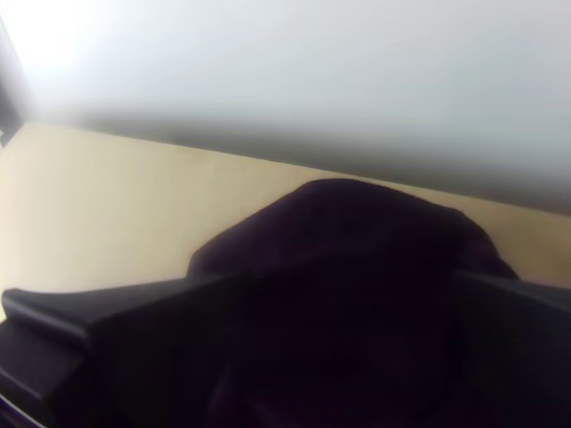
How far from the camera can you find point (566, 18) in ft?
0.491

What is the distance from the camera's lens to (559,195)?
27.1cm

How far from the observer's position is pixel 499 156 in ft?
0.919

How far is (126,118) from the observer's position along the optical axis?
0.560 metres

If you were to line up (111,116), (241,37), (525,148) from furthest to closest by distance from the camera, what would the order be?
(111,116), (241,37), (525,148)

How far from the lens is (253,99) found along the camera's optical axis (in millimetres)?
380

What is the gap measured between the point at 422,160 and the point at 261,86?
197mm

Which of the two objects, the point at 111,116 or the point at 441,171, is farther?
the point at 111,116

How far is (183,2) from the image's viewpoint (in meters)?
0.310

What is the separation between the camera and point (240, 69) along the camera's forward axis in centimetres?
35.3

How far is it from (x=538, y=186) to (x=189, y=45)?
429mm

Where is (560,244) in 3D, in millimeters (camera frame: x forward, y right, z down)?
(155, 166, 22)

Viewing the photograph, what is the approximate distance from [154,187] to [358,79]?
0.692 ft

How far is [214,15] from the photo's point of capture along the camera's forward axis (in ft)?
1.010

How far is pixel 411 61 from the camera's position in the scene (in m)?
0.253

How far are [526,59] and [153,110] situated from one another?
1.670 feet

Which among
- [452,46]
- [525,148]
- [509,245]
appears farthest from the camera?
[525,148]

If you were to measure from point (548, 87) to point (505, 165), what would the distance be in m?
0.102

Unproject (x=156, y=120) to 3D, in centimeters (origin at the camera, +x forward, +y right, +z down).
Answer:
(51.4, -21.8, -14.8)

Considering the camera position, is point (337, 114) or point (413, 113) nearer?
point (413, 113)

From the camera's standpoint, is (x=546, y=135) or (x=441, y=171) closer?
(x=546, y=135)

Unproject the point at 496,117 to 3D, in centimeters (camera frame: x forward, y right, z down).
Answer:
(25.1, 18.8, -8.7)

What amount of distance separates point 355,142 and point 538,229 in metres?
0.228
